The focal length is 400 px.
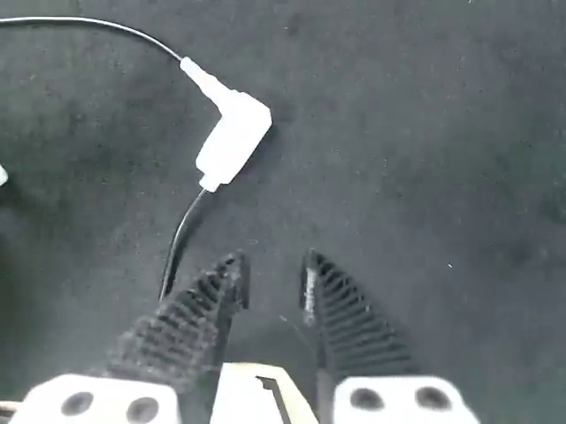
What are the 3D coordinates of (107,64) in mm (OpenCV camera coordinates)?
(-99, -82, 233)

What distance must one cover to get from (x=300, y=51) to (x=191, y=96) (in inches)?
2.73

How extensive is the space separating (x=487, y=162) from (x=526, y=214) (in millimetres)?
41

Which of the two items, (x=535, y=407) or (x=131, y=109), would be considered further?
(x=535, y=407)

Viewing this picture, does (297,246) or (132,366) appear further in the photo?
(297,246)

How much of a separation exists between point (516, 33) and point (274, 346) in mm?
242

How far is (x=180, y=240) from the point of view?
243 millimetres

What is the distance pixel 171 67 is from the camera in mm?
235

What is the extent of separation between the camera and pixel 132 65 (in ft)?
0.77

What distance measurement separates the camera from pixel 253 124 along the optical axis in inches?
8.46

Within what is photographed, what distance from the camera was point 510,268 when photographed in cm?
25.5

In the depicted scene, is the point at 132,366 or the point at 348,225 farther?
the point at 348,225

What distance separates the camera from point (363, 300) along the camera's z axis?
4.14 inches

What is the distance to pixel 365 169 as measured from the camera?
245 mm

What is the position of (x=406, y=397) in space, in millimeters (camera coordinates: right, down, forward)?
(23, 35, 73)

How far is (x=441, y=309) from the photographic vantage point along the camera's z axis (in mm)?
255

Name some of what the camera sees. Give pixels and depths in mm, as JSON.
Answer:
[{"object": "white angled plug", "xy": [231, 137], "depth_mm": 214}]

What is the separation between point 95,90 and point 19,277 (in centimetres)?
12.1
